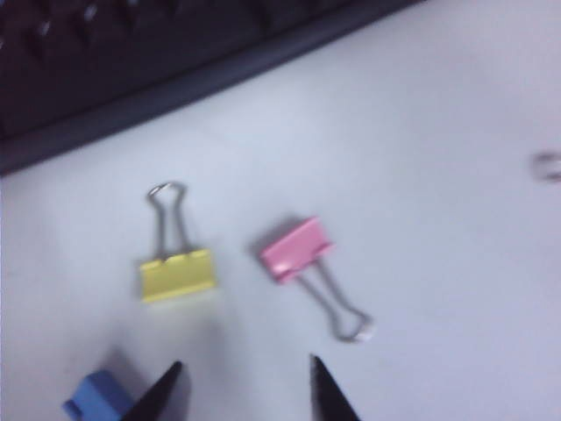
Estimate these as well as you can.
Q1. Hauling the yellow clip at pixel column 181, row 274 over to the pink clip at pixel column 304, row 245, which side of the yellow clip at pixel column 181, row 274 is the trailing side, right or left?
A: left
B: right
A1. A

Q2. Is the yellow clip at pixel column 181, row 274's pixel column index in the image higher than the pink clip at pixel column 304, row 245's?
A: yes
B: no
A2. B

